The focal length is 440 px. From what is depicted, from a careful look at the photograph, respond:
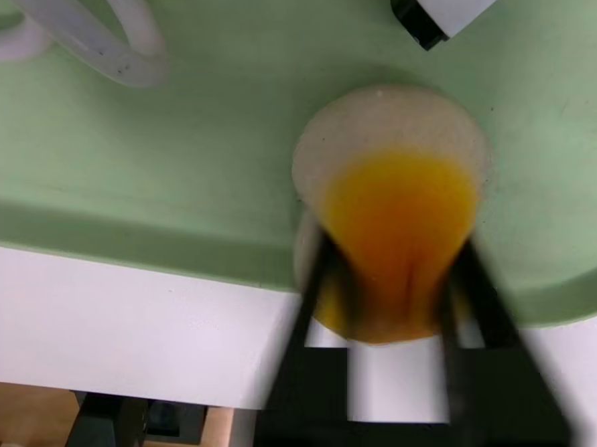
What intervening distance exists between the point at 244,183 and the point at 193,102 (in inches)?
1.08

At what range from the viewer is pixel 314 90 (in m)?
0.106

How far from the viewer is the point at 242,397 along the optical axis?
24.1 centimetres

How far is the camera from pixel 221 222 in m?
0.142

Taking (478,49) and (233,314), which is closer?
(478,49)

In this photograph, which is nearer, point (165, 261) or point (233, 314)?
point (165, 261)

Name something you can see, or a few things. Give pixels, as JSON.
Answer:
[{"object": "bun", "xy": [400, 181]}]

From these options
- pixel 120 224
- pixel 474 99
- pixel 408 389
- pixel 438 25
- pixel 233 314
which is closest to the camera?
pixel 438 25

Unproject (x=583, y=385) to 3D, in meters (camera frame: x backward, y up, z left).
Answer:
(-0.205, -0.084, -0.146)

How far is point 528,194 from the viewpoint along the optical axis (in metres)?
0.122

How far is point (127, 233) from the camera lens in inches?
5.64

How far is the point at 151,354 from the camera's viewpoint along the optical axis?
21.4 cm

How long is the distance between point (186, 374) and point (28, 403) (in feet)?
5.827

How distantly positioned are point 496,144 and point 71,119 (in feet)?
0.366

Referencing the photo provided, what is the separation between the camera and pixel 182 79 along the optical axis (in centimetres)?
10.9

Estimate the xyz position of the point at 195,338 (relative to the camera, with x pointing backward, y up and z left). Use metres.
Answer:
(-0.199, -0.051, 0.045)

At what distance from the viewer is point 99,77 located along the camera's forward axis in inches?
4.36

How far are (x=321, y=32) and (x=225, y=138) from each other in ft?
0.127
